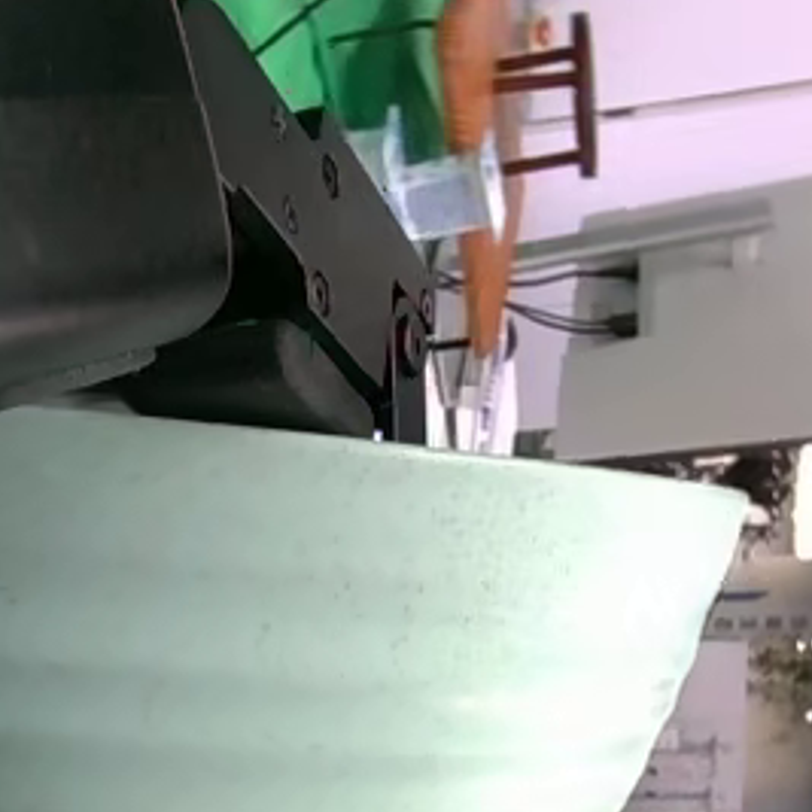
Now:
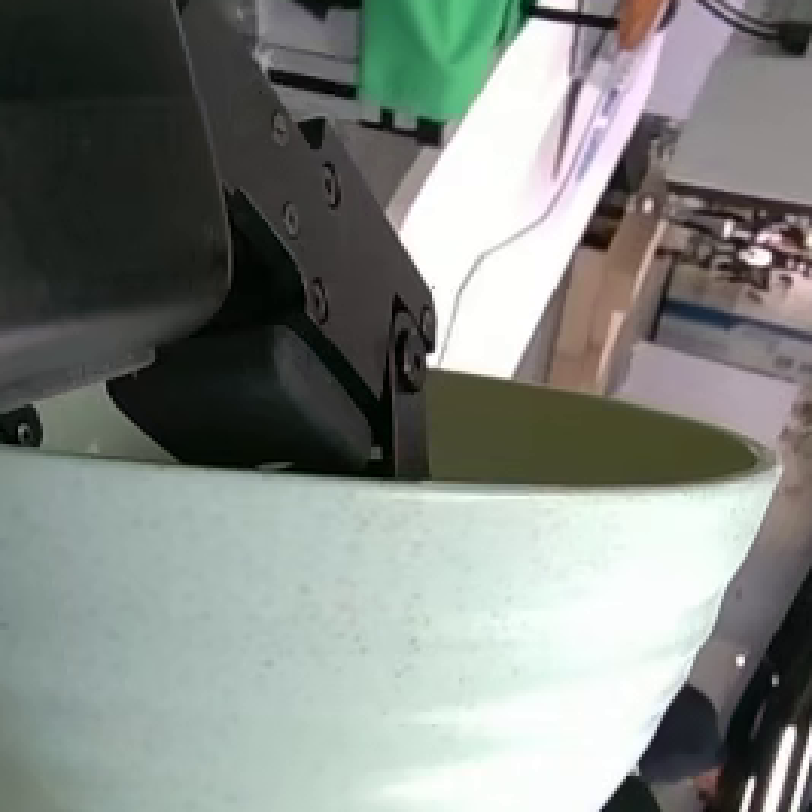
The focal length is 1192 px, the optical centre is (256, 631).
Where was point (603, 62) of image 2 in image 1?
[468, 387]
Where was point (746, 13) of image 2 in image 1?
[576, 318]
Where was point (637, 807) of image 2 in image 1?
out of view
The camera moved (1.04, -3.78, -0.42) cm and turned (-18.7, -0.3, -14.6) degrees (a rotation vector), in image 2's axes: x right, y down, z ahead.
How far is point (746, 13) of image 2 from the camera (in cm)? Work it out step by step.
In image 1: (576, 318)
Lens distortion: too large to triangulate
Depth by eye ≈ 109.3 cm
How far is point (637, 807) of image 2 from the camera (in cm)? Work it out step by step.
In image 1: out of view, so can't triangulate
Depth by eye ≈ 191.8 cm
